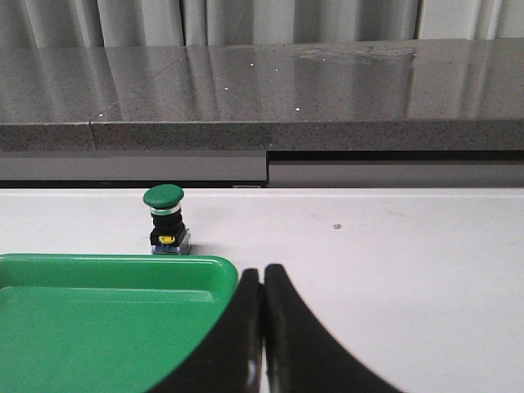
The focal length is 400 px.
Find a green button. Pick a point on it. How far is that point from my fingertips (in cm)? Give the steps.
Where the fingertips would meet: at (267, 296), depth ≈ 11.7 cm
Green button: at (164, 196), depth ≈ 38.6 cm
Ahead = object depth - fingertip depth = 38.6 - 11.7 = 26.9 cm
Right of the fingertips ≈ -9.7 cm
Down from the fingertips ≈ -2.4 cm
Total distance = sqrt(ahead^2 + right^2 + down^2) = sqrt(26.9^2 + (-9.7)^2 + (-2.4)^2) = 28.7 cm
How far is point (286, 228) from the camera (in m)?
0.463
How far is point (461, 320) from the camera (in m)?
0.334
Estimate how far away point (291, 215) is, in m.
0.486
